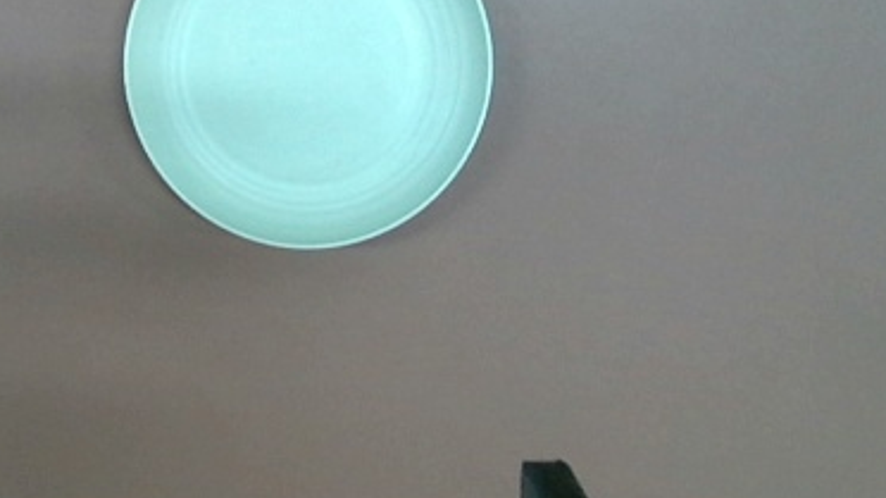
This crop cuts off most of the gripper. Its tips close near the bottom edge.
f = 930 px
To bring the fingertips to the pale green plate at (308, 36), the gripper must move 1.4cm right, 8.0cm up and 42.7cm forward.
